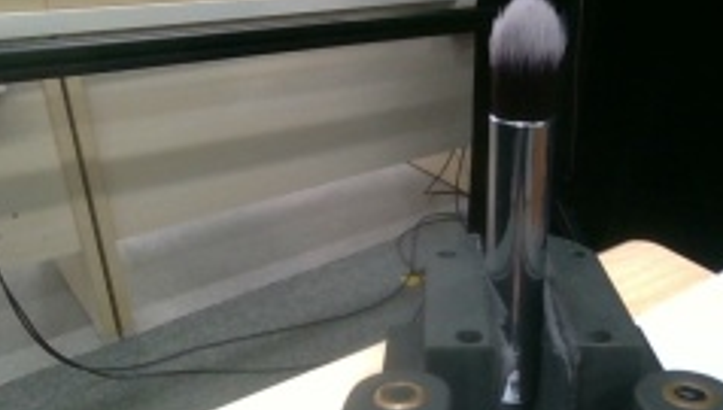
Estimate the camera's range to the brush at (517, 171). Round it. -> 3 inches
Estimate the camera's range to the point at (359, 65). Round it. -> 64 inches
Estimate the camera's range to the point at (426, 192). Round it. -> 86 inches
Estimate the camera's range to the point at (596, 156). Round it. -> 55 inches
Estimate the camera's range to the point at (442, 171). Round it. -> 86 inches
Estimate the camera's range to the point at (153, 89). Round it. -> 54 inches
